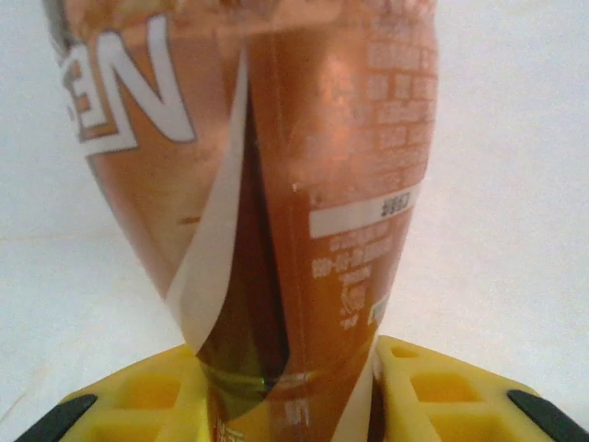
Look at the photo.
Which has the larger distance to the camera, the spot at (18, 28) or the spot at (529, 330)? The spot at (529, 330).
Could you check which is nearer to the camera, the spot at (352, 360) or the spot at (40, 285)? It looks like the spot at (352, 360) is nearer.
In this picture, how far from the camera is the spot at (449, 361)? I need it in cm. It's roughly 7.5 cm from the lens.
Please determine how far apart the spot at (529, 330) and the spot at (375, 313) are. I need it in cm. roughly 10.7 cm
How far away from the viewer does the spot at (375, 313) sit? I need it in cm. It's about 6.7 cm away.
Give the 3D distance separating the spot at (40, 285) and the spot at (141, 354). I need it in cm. About 3.9 cm.
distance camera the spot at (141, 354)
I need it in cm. The spot at (141, 354) sits about 12.2 cm away.
